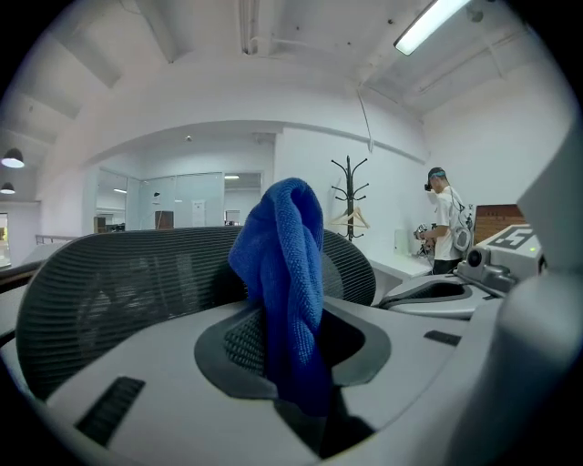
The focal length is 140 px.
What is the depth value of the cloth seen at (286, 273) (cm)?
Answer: Approximately 7.6 centimeters.
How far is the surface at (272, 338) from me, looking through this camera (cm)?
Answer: The surface at (272, 338) sits about 7.5 centimeters away.
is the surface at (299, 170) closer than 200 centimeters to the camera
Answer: Yes
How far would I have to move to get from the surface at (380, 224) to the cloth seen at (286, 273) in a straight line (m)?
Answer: I'd say 1.726 meters.
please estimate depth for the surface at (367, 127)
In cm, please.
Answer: Depth: 132.0 centimeters.
